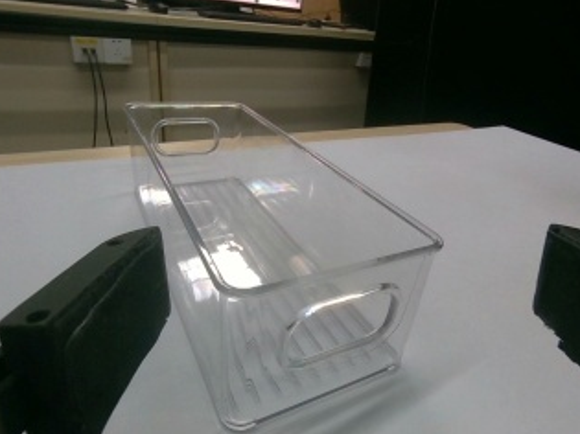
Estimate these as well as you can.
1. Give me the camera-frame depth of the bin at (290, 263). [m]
The depth is 0.278 m.
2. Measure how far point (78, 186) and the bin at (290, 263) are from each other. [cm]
About 20.9 cm.
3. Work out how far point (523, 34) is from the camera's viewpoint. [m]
Its depth is about 1.128 m.
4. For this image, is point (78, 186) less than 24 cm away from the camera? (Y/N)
N.
